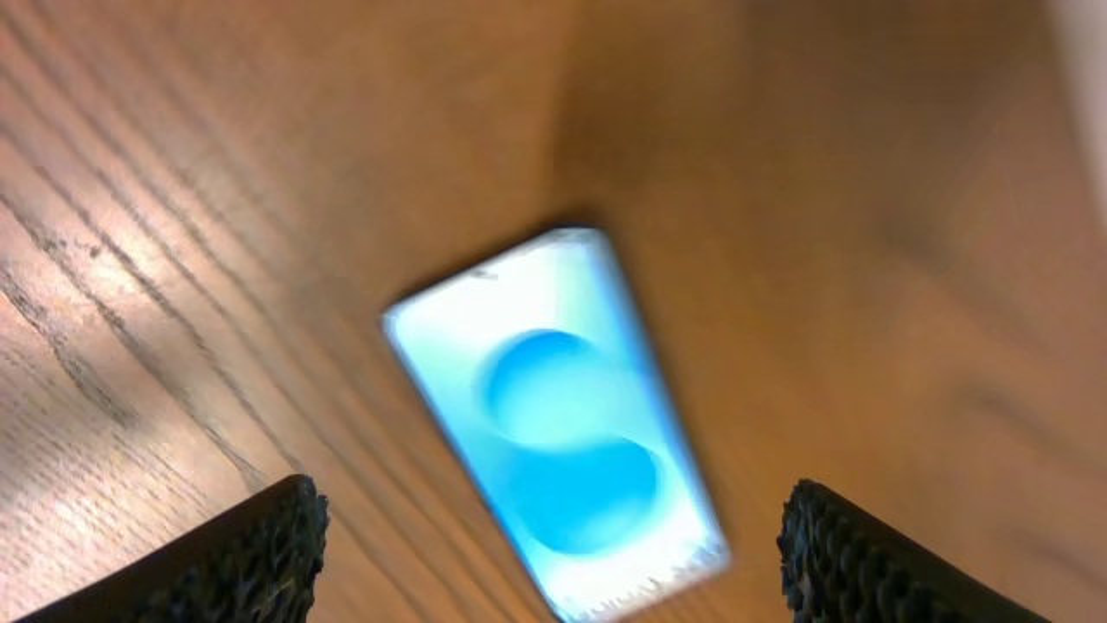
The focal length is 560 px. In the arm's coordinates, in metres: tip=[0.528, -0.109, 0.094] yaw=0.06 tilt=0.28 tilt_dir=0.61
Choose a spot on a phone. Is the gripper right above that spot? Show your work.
Phone: at (521, 345)
Spot straight below the gripper: (489, 334)
Error right in the image ≈ 0.011 m
Error up in the image ≈ -0.005 m
Image right, in the arm's axes = (cos(yaw), sin(yaw)) = (cos(0.06), sin(0.06)) = (0.998, 0.060)
Image up, in the arm's axes = (-sin(yaw), cos(yaw)) = (-0.060, 0.998)
Move = error right × image right + error up × image up = 0.011 × (0.998, 0.060) + (-0.005) × (-0.060, 0.998) = (0.011, -0.004) m
New position = tip + move = (0.528, -0.109) + (0.011, -0.004) = (0.539, -0.113) m
Distance to move = √(0.011² + (-0.004)²) = 0.012 m
Lined up (within 0.02 m)? 0.012 < 0.02, so yes
